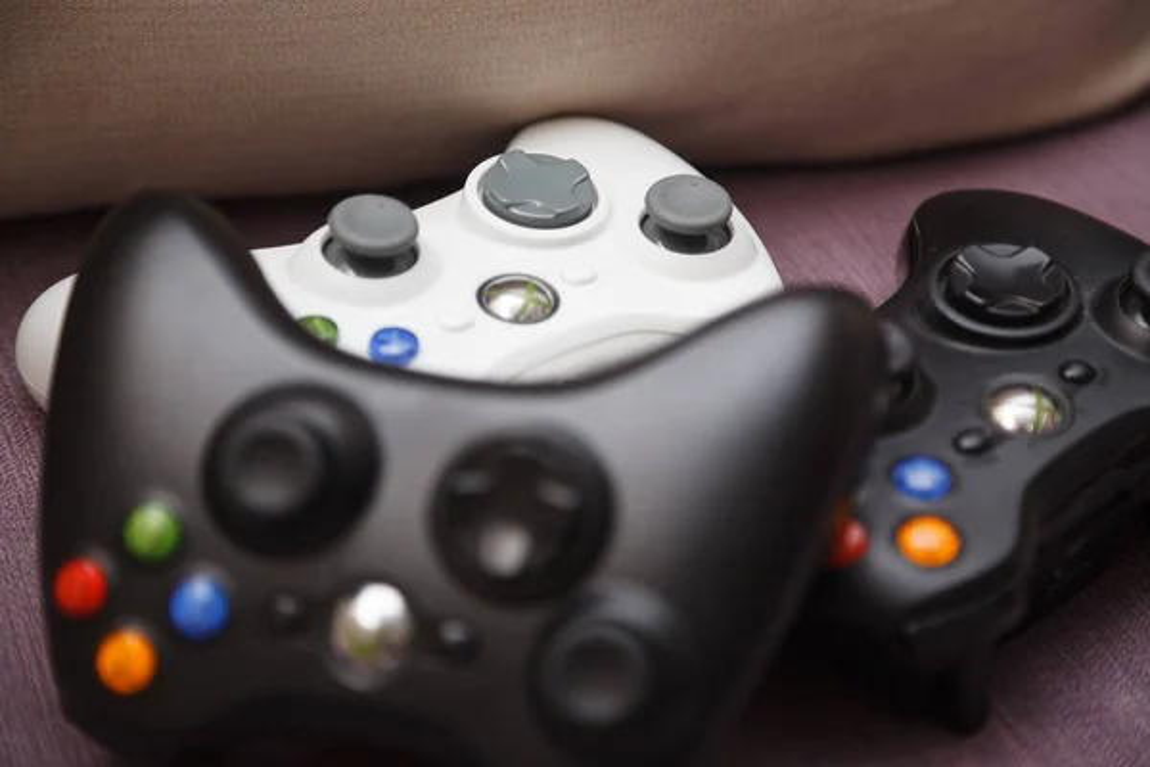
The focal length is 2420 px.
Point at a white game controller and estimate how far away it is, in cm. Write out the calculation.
Position in the image: (510, 267)
Endpoints: (16, 342), (752, 232)
Size in pixels = √((752 - 16)² + (342 - 232)²) = 744 px
Real size ≈ 14.6 cm
Distance from the camera = focal length · real size / size in pixels = 2420 · 14.6 / 744 = 47.5 cm
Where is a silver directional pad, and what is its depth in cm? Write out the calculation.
Position in the image: (537, 190)
Endpoints: (480, 183), (597, 198)
Size in pixels = √((597 - 480)² + (198 - 183)²) = 118 px
Real size ≈ 2.4 cm
Distance from the camera = focal length · real size / size in pixels = 2420 · 2.4 / 118 = 49.2 cm
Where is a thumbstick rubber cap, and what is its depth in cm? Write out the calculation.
Position in the image: (374, 227)
Endpoints: (328, 219), (418, 232)
Size in pixels = √((418 - 328)² + (232 - 219)²) = 91 px
Real size ≈ 1.8 cm
Distance from the camera = focal length · real size / size in pixels = 2420 · 1.8 / 91 = 47.9 cm
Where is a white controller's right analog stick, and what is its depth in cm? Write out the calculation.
Position in the image: (689, 213)
Endpoints: (646, 208), (729, 221)
Size in pixels = √((729 - 646)² + (221 - 208)²) = 84 px
Real size ≈ 1.7 cm
Distance from the camera = focal length · real size / size in pixels = 2420 · 1.7 / 84 = 49.0 cm
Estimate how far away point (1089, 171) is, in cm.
57.2
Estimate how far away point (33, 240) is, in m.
0.521
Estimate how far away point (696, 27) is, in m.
0.520
